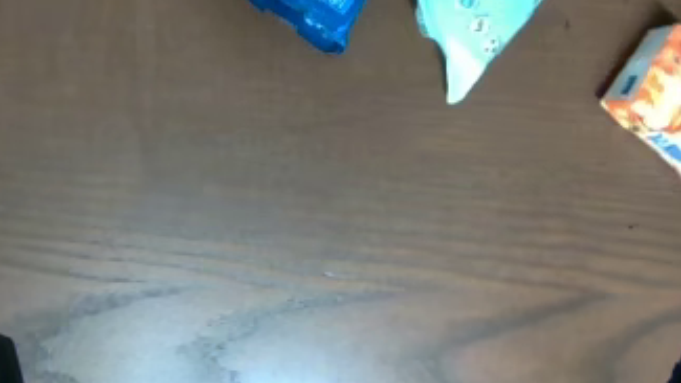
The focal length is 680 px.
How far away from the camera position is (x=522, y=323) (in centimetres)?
37.3

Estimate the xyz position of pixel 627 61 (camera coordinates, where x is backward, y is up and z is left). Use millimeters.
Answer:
(-369, 72, -158)

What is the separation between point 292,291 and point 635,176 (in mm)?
198

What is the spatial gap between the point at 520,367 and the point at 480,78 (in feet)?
0.515

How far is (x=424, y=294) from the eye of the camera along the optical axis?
36.4 cm

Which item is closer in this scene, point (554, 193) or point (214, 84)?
point (214, 84)

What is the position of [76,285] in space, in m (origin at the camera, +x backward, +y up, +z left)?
(-0.340, -0.046, 0.130)

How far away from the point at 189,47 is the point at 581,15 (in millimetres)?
210

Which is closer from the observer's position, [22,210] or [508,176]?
[22,210]

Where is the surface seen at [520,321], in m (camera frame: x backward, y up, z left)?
(-0.372, -0.069, -0.097)

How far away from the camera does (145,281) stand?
0.344 metres

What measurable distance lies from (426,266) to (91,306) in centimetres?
17.0

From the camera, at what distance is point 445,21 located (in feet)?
1.050

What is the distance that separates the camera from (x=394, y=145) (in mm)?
355

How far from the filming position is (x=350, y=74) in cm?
34.9

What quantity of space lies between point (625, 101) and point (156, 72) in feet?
0.789

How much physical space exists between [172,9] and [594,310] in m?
0.275

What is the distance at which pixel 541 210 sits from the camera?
14.53 inches

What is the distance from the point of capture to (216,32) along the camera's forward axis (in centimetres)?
33.9

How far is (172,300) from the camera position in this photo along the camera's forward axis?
1.137 feet

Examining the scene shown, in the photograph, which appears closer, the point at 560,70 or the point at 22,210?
the point at 22,210
